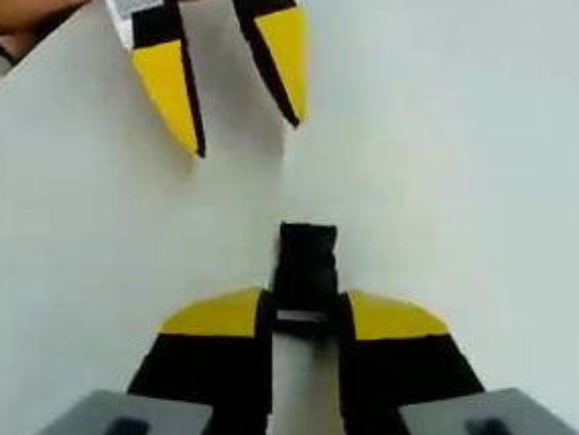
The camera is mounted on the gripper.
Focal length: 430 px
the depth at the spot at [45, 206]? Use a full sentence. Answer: From the viewpoint of this photo, the spot at [45, 206] is 6.6 inches away.
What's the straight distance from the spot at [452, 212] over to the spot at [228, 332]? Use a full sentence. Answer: The distance from the spot at [452, 212] to the spot at [228, 332] is 4.1 inches.
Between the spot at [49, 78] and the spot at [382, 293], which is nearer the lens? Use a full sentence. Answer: Checking the spot at [382, 293] against the spot at [49, 78], the one with less depth is the spot at [382, 293].
